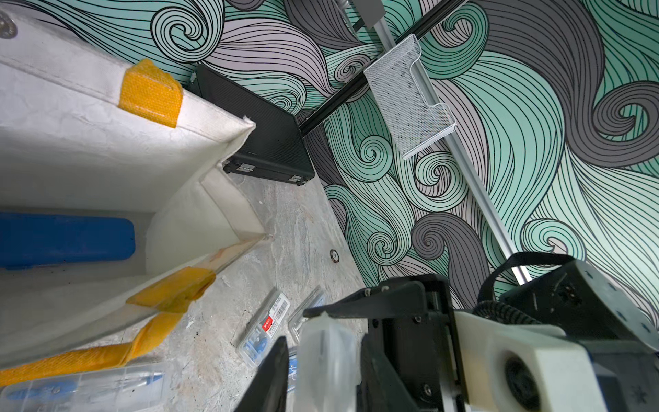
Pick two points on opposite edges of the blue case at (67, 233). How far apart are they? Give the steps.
True size: about 4.9 cm
Edges: (67, 215), (67, 262)
Apparent size = 262 - 215 = 47 px
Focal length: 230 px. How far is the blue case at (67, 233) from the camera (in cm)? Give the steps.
Depth = focal length * true size / apparent size = 230 * 4.9 / 47 = 24.0 cm
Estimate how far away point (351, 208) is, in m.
0.83
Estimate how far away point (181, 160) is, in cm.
22.7
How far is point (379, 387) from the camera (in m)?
0.07
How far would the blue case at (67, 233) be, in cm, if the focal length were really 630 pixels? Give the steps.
Depth = focal length * true size / apparent size = 630 * 4.9 / 47 = 65.7 cm
